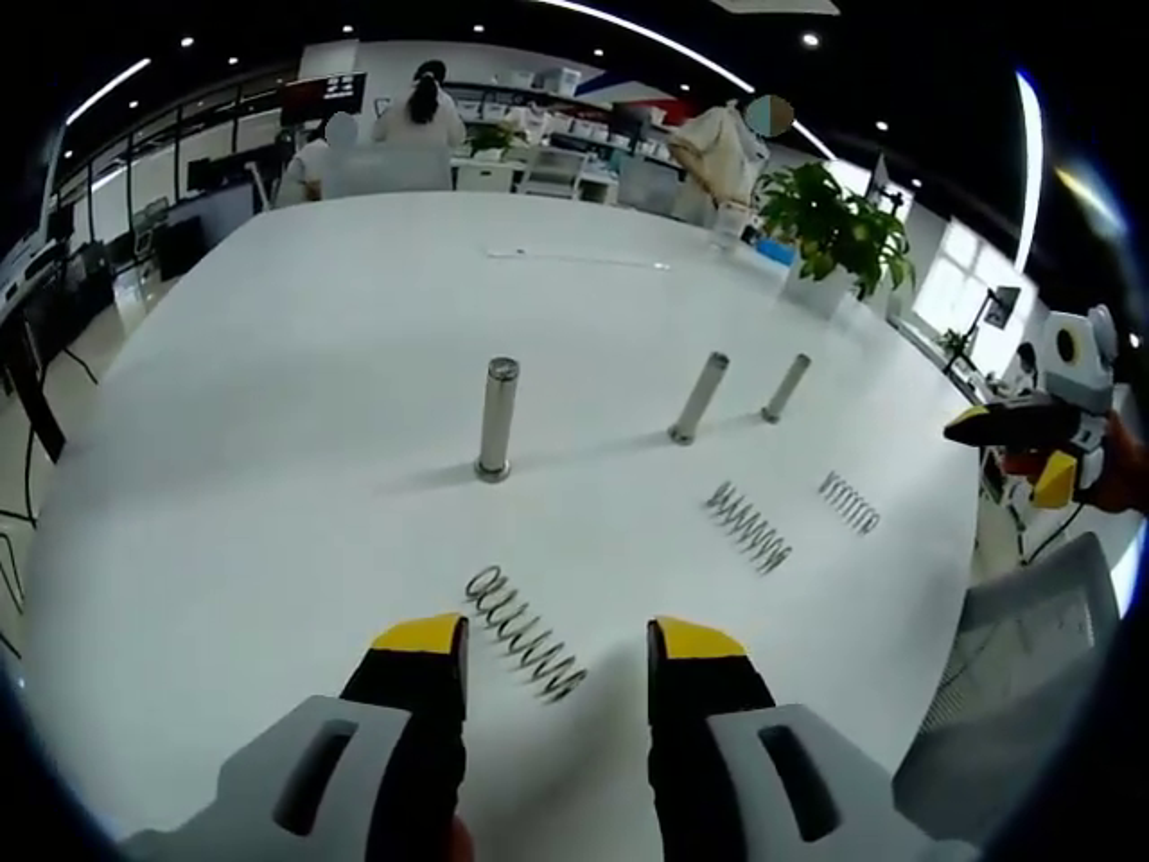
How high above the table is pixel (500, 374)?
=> 5.8 centimetres
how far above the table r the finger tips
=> 1.7 centimetres
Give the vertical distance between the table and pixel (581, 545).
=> 0.0 centimetres
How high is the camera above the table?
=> 13.6 centimetres
